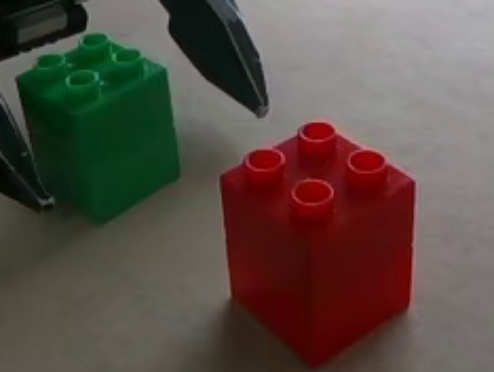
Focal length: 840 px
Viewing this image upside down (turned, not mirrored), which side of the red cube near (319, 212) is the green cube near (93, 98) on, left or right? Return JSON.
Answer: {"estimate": "right"}
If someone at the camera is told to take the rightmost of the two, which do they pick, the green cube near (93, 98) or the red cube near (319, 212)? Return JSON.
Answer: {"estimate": "the red cube"}
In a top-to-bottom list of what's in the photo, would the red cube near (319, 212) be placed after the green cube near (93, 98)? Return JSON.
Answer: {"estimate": "yes"}
